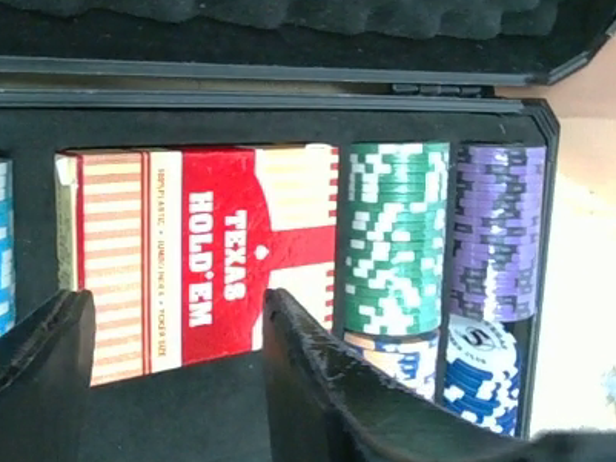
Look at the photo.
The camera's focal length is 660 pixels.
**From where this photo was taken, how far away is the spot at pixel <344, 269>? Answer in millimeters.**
Around 241 millimetres.

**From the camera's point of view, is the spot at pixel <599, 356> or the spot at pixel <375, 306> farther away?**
The spot at pixel <599, 356>, I'd say.

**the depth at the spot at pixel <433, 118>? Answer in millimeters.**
The spot at pixel <433, 118> sits about 252 millimetres away.

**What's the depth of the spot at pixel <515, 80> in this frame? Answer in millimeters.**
Its depth is about 264 millimetres.

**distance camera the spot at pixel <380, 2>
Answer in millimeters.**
Roughly 224 millimetres from the viewpoint.

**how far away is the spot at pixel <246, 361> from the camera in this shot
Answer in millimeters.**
Approximately 224 millimetres.

